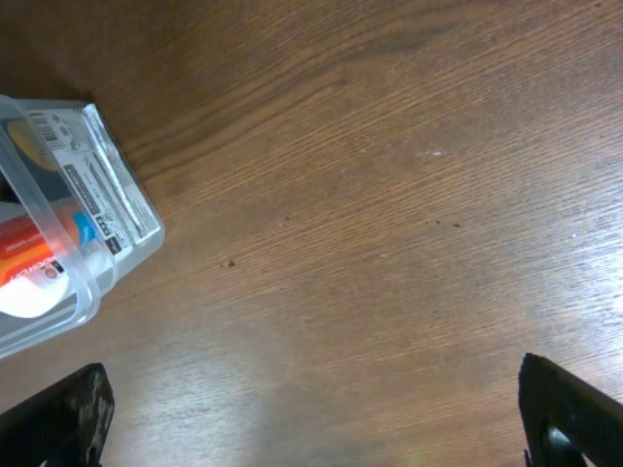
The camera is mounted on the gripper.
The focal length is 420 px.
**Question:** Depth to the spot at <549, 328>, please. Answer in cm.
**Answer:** 26.8cm.

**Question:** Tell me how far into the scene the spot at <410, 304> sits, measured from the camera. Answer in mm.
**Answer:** 282mm.

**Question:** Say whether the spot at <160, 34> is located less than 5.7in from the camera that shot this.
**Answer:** No.

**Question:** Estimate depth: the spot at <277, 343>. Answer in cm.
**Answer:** 31.3cm.

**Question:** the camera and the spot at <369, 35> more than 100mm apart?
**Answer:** Yes.

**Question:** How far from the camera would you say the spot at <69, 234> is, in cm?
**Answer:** 21.2cm.

